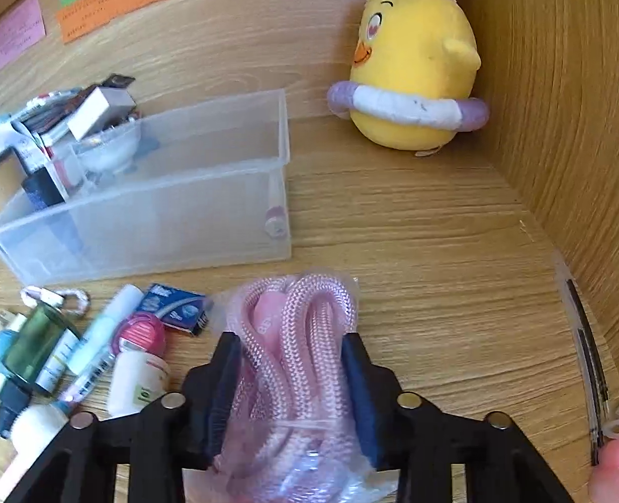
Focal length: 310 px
* **camera depth of the point at (348, 320) (centimetres):** 12
* **the point at (280, 300) to the point at (348, 320) straight line (centimetres):** 3
* **Euclidean distance the point at (477, 116) to the point at (212, 50) (centimetres):** 32
* **the point at (421, 207) camera distance (centimetres):** 24
* **closer to camera (the point at (382, 445) vs the point at (477, 116)):** point at (382, 445)
